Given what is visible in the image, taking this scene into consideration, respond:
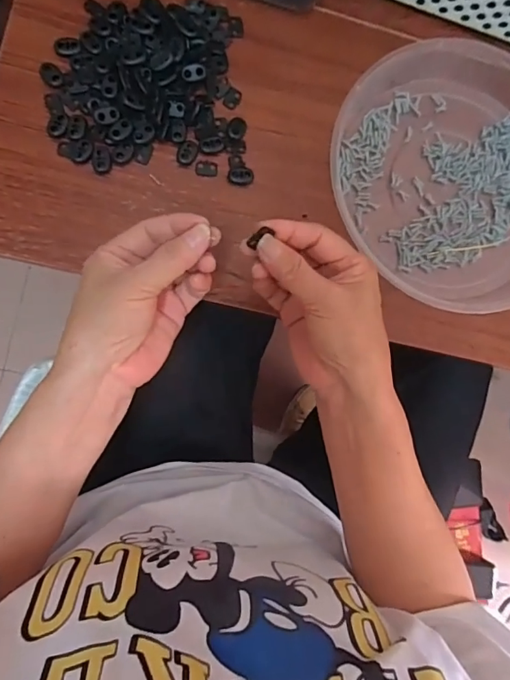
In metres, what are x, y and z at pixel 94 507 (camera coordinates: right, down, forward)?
(-0.135, 0.141, 0.398)

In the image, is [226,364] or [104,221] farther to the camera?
[226,364]

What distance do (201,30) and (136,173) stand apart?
0.139 metres

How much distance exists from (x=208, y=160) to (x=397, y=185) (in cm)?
17.0

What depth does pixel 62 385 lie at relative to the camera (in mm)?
277

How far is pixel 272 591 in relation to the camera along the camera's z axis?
26.1 cm

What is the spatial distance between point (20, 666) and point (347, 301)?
0.246m

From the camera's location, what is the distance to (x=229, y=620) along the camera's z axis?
0.242 meters

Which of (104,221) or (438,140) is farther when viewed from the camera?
(438,140)

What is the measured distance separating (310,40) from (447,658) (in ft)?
1.581

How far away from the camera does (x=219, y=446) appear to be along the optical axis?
18.54 inches

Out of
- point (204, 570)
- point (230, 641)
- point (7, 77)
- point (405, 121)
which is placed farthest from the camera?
point (405, 121)

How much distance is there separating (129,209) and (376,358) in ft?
0.787

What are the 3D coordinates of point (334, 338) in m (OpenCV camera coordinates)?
(0.050, -0.001, 0.297)

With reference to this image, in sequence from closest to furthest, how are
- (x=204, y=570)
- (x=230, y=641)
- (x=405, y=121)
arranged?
(x=230, y=641) → (x=204, y=570) → (x=405, y=121)

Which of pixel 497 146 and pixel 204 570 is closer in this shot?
pixel 204 570

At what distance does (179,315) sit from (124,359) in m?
0.058

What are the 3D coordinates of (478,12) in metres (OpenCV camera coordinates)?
(0.204, -0.298, 0.431)

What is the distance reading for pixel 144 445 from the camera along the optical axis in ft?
1.472

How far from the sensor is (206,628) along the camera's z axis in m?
0.233

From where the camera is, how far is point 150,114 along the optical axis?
0.388 m

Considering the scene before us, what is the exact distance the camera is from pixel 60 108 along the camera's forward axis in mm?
389

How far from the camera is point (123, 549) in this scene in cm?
27.7
